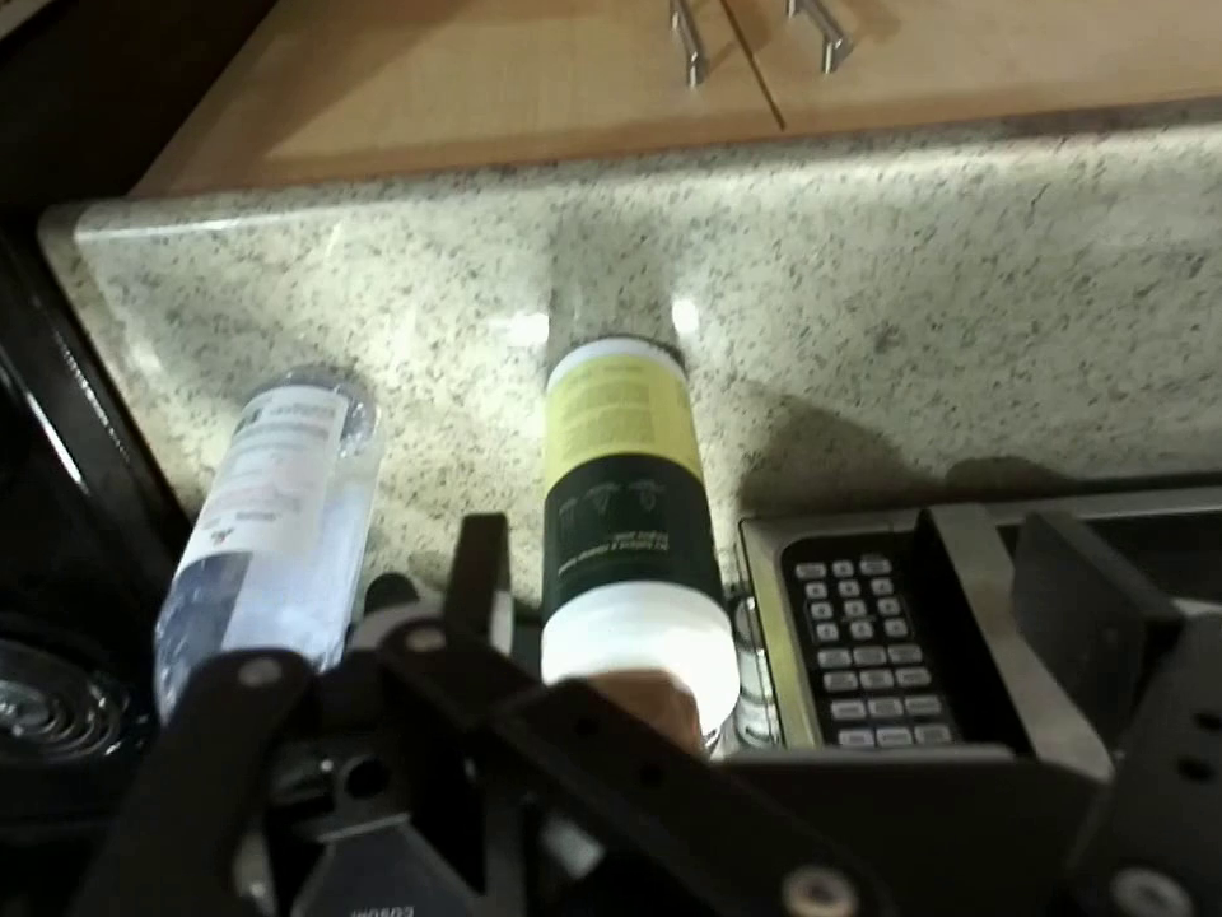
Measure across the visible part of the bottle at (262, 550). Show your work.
Actual span ≈ 7.8 cm
Opposite edges: (195, 528), (357, 582)
Span in pixels = √((357 - 195)² + (582 - 528)²) = 171 px
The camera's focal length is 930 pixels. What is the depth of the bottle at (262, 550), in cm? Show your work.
Depth = focal length × actual span / span in pixels = 930 × 7.8 / 171 = 42.4 cm
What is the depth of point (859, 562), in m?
0.553
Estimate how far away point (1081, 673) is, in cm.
14.0
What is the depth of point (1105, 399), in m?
0.569
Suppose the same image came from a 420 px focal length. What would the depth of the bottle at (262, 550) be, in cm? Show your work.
Depth = focal length × actual span / span in pixels = 420 × 7.8 / 171 = 19.2 cm
